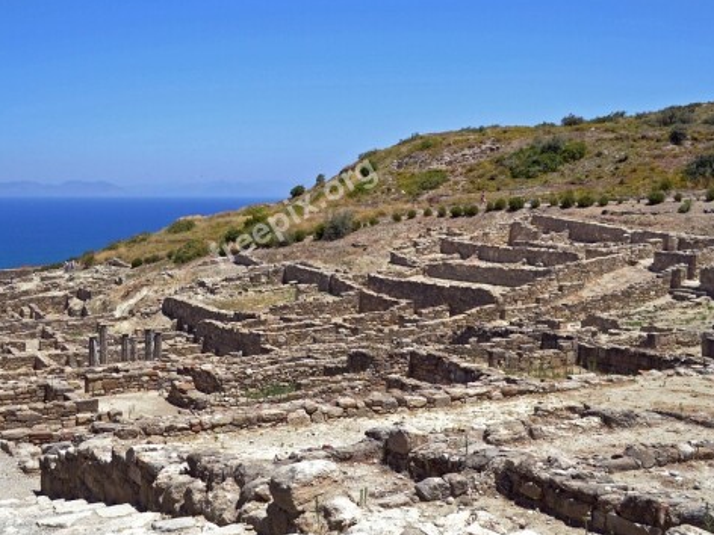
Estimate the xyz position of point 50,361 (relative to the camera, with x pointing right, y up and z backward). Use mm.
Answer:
(-7306, -2253, -22098)

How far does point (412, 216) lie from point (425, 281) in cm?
1591

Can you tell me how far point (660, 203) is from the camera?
35.4 metres

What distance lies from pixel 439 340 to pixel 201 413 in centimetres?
744

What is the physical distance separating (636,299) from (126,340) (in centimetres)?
1224

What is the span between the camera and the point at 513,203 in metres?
38.8

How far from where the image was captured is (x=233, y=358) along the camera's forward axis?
17.9m

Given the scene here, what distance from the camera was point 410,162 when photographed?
210 feet

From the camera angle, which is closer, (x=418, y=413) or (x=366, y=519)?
(x=366, y=519)

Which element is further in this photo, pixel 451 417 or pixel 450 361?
pixel 450 361

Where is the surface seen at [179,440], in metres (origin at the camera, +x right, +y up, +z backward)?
(-2.24, -2.18, -11.73)

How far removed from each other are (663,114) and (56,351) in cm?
5286

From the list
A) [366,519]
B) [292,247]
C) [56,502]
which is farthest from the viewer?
[292,247]

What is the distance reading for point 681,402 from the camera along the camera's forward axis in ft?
38.9

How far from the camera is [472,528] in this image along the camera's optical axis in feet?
22.0

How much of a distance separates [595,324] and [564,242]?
11091mm

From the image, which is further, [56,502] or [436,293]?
[436,293]

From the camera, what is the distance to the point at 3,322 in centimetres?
3000

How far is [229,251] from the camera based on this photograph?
139ft

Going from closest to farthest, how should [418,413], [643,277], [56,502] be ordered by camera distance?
[56,502] → [418,413] → [643,277]

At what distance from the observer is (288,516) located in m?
7.36

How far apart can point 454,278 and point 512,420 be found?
58.1 ft

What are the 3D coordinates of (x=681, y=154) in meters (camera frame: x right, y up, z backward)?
(16.96, 5.90, -49.19)
